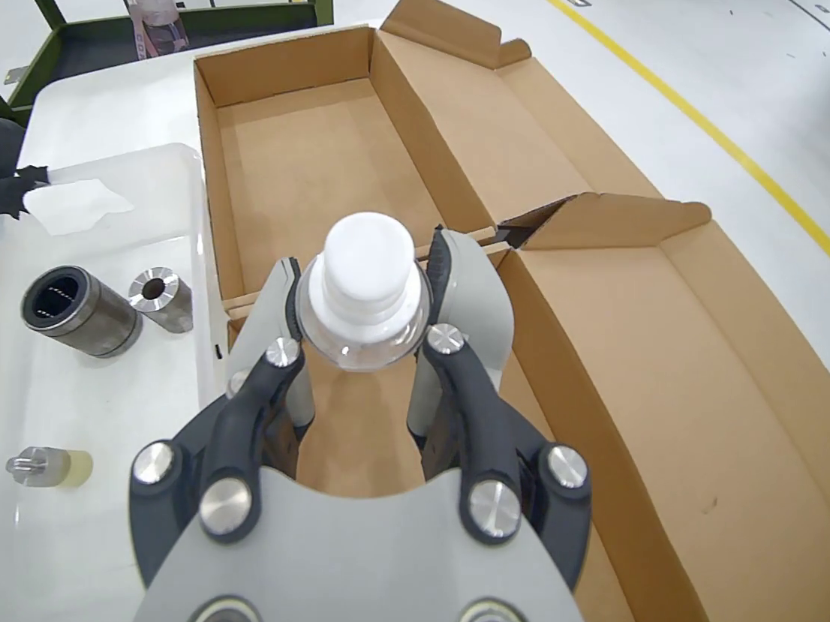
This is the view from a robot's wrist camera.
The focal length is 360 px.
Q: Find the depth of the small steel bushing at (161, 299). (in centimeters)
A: The small steel bushing at (161, 299) sits about 26.6 cm away.
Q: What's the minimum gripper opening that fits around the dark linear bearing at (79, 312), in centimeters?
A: Around 5.3 cm across.
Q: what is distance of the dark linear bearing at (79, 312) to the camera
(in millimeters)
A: Roughly 241 mm from the viewpoint.
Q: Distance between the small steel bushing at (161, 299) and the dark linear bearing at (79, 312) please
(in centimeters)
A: 5.1 cm
